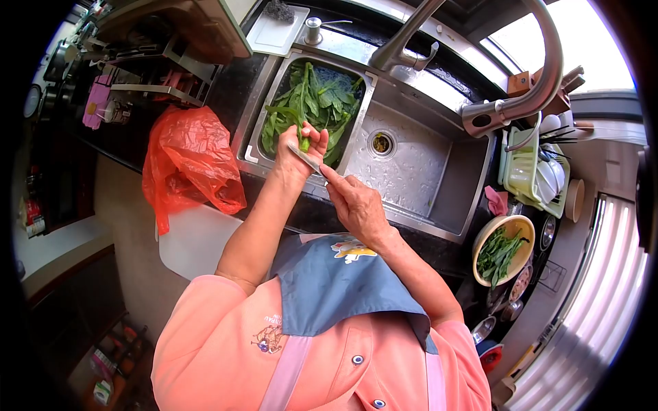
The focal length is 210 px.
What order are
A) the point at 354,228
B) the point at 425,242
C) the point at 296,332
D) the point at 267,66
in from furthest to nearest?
the point at 425,242, the point at 267,66, the point at 354,228, the point at 296,332

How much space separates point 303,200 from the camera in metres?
0.517

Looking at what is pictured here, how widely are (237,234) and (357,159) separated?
20.44 inches

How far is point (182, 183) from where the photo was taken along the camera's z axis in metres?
0.460

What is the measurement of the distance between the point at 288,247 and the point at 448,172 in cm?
68.9

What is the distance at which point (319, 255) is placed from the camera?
35.9cm

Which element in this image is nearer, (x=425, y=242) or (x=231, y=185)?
(x=231, y=185)

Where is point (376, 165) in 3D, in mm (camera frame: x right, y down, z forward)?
(159, -126, 752)

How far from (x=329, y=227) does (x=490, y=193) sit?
0.544 metres

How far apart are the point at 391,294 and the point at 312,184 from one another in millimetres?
352

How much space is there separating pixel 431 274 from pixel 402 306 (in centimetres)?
19.8

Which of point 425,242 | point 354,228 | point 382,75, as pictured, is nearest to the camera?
point 354,228

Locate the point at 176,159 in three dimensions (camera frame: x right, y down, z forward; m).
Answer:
(-0.328, -0.085, 0.345)

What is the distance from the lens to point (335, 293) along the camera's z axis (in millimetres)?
259

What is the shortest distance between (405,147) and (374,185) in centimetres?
18.9

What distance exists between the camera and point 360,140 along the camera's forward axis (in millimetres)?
725

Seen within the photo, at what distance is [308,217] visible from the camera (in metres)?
0.530

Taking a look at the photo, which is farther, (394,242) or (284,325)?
(394,242)

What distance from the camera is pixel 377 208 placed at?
14.07 inches

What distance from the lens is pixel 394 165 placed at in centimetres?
75.8

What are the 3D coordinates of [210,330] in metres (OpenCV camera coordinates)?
(-0.139, 0.149, 0.175)

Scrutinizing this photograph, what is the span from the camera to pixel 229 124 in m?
0.465

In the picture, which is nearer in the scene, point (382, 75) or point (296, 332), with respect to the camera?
point (296, 332)
